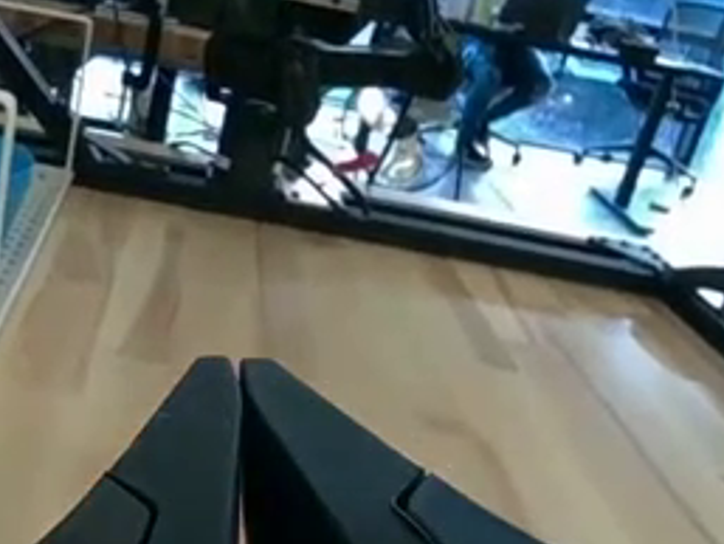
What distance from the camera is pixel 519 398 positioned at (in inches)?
22.88

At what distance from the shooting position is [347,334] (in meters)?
0.601

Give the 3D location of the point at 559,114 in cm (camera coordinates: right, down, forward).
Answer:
(99.7, -83.2, 511.3)

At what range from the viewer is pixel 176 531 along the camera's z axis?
6.5 centimetres

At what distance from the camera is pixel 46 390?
43.6 centimetres

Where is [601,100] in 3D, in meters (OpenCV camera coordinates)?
(1.201, -0.896, 5.092)

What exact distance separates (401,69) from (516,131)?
4.335 meters

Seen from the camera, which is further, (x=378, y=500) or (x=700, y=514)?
(x=700, y=514)

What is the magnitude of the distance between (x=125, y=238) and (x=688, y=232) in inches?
183.16

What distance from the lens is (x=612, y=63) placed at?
16.368 feet

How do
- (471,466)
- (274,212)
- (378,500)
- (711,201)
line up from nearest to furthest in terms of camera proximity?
(378,500)
(471,466)
(274,212)
(711,201)

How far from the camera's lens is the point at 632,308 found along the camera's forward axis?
800mm

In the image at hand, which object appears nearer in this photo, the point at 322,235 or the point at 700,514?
the point at 700,514

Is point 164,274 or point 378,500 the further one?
point 164,274

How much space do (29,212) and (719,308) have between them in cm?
55.0

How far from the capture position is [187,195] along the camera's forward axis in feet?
2.466

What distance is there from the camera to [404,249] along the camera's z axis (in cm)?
80.0

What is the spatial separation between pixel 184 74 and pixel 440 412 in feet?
4.161

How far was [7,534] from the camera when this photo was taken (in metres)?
0.333

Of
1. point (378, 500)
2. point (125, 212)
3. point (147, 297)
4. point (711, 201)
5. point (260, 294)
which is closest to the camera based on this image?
point (378, 500)

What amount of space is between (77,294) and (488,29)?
14.221 ft

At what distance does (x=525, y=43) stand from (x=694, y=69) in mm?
898

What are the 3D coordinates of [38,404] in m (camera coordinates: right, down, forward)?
(-0.155, 0.064, 0.421)
